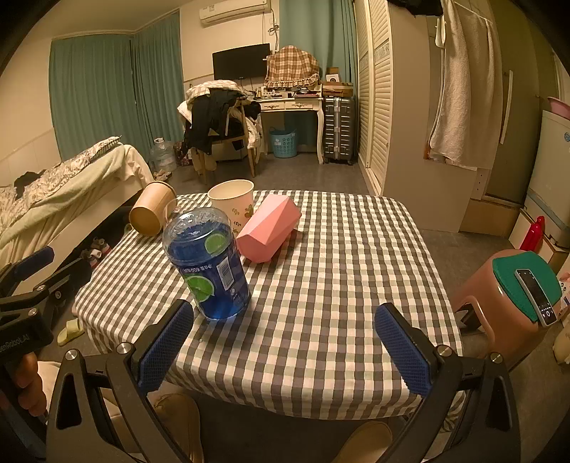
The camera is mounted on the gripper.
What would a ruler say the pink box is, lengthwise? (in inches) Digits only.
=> 4.2
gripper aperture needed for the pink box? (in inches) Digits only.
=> 2.2
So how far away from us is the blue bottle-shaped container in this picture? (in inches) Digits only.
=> 7.1
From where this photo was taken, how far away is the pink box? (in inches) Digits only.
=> 12.0
